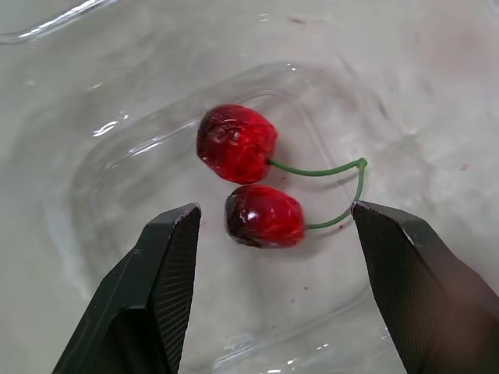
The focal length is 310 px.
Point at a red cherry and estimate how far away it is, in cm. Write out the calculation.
Position in the image: (236, 139)
Opposite edges: (198, 133), (272, 152)
Size in the image = √((272 - 198)² + (152 - 133)²) = 76 px
True size ≈ 3.1 cm
Distance from the camera = focal length · true size / size in the image = 310 · 3.1 / 76 = 12.6 cm
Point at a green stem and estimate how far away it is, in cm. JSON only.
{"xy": [361, 163], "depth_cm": 13.5}
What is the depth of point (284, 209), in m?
0.122
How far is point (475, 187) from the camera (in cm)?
12.7
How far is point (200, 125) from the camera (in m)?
0.126
